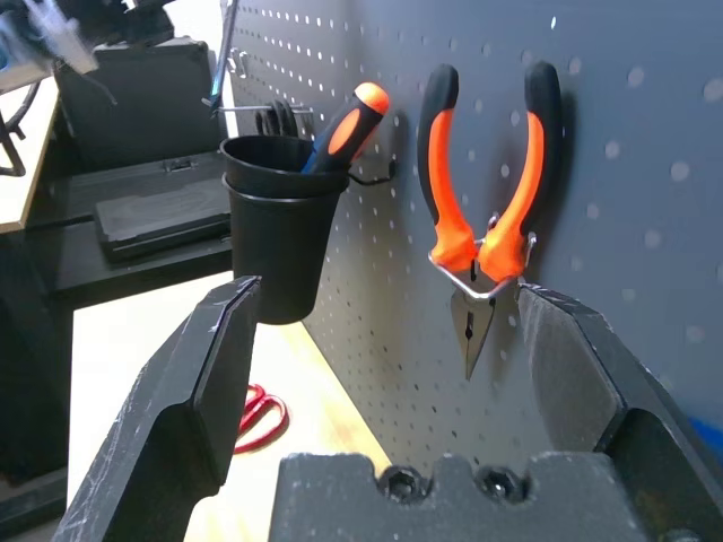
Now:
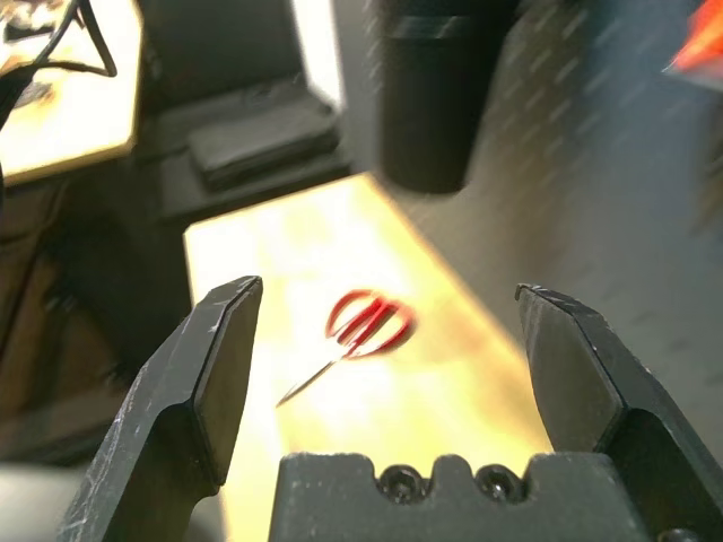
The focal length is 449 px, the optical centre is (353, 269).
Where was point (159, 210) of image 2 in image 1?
[55, 281]
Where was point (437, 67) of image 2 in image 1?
[276, 228]
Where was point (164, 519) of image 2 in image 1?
on the gripper
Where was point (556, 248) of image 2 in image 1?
[398, 364]
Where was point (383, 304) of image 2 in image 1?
[264, 396]
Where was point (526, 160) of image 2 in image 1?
[374, 287]
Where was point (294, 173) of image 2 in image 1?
[202, 250]
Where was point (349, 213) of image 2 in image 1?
hidden
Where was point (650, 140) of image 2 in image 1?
[444, 296]
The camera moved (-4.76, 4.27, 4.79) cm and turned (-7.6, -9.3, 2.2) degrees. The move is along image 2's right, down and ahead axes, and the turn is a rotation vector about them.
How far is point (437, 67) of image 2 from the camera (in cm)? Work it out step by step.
Match in image 1: (276, 228)
Lens distortion: small
Corrected for the turn = (276, 228) rotated by (7.6, 9.3, -2.2) degrees = (346, 169)
Shift in y = 169 - 67 = 102 px
Pixels from centre = 169 - 269 = -100 px
Depth = (focal length * move down - pixels from centre * move ahead) / shift = (449 * 4.27 - (-100) * 4.79) / 102 = (1917.23 - (-479)) / 102 = 2396.23 / 102 = 23.5 cm
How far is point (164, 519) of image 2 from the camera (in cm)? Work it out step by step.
Match in image 1: it moves with the camera, so can't triangulate
Estimated depth: about 7.6 cm
